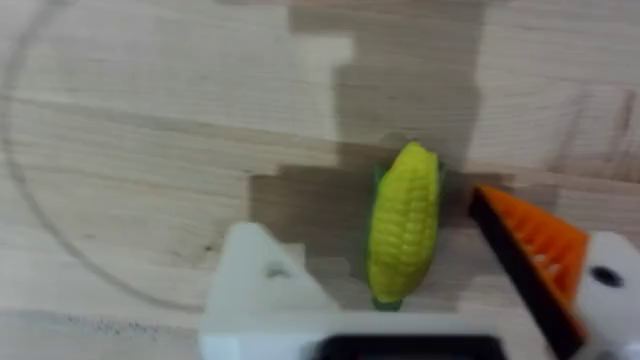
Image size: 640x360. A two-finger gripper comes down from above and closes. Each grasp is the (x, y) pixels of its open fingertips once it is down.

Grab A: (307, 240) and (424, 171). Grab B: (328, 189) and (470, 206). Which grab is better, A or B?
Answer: B

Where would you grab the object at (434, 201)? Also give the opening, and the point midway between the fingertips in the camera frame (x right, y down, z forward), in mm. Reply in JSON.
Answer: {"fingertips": [[343, 219], [445, 222]], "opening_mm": 56, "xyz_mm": [42, 20, 198]}

